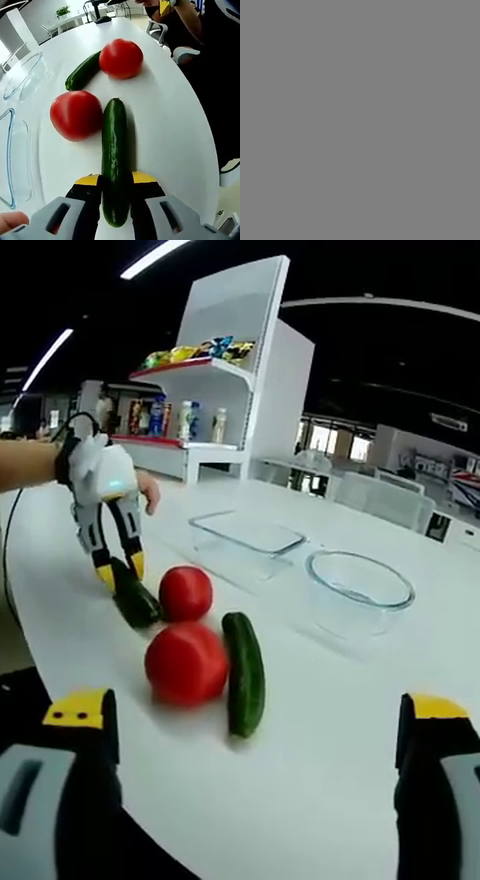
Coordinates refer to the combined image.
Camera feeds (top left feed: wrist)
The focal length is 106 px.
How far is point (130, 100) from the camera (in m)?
0.166
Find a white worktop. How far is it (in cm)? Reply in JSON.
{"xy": [171, 125], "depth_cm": 14.1}
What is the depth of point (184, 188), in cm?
10.3
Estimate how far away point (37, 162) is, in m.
0.147
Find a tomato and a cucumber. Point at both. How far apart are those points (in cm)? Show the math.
Tomato: at (76, 114), depth ≈ 11.1 cm
Cucumber: at (115, 157), depth ≈ 10.5 cm
Difference across the image ≈ 6.2 cm
Depth difference = 11.1 − 10.5 = 0.6 cm
Straight-line distance = √(difference across the image² + depth difference²) = √(6.2² + 0.6²) = 6.2 cm
